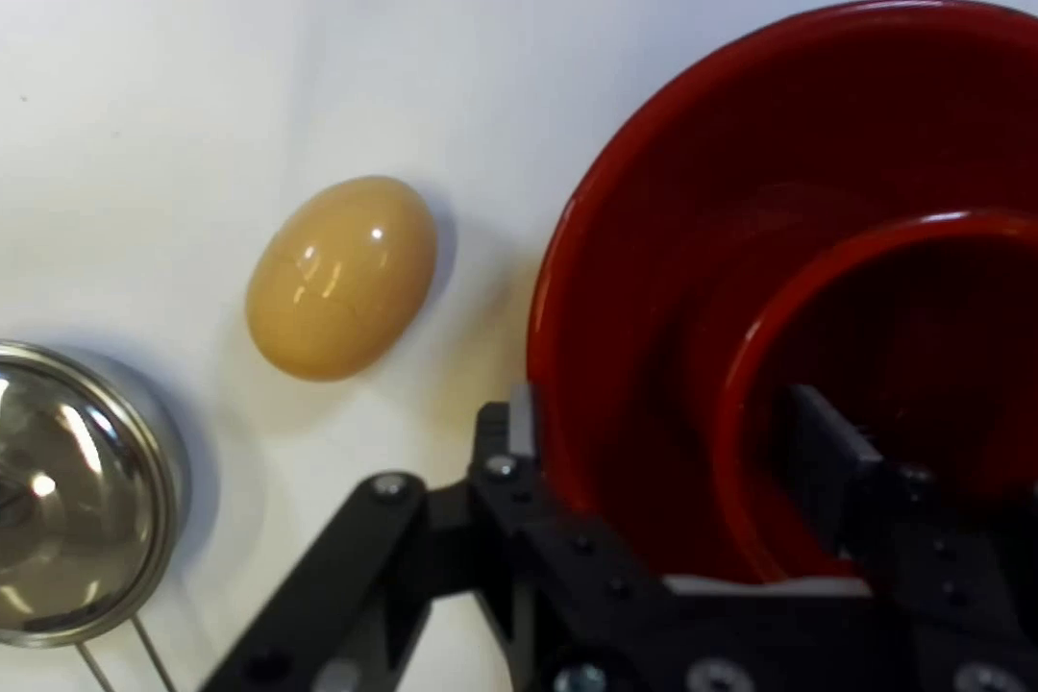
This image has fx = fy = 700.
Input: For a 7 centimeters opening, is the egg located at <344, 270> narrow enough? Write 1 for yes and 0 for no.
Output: 1
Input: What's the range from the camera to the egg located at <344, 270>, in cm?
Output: 18.5 centimeters
